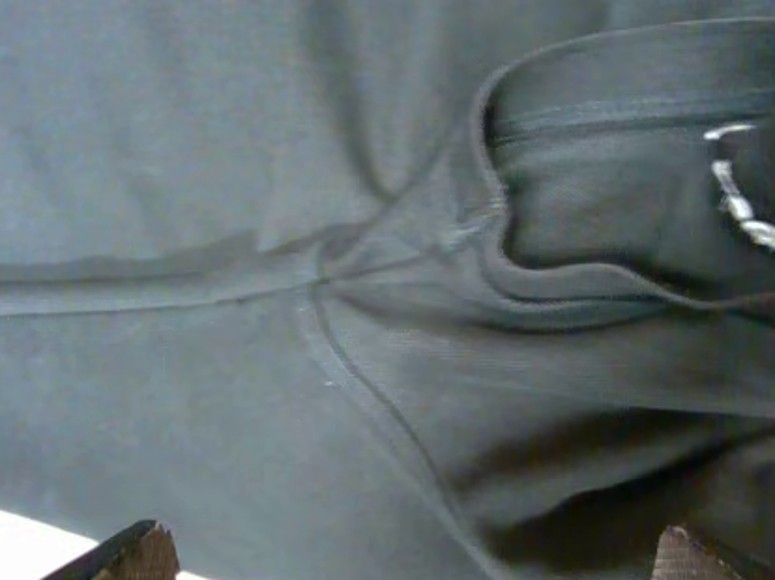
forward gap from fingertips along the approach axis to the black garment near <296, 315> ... 0.11 metres.
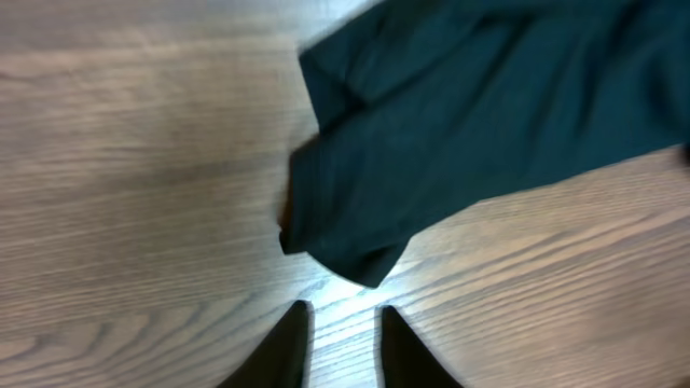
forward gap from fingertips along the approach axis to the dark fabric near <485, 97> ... 0.13 metres.
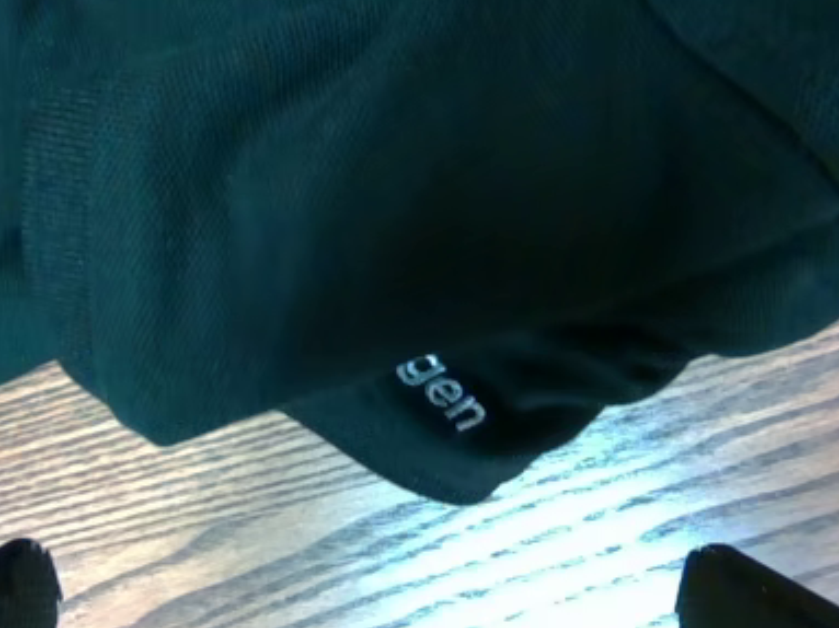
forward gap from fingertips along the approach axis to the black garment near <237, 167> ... 0.05 metres.
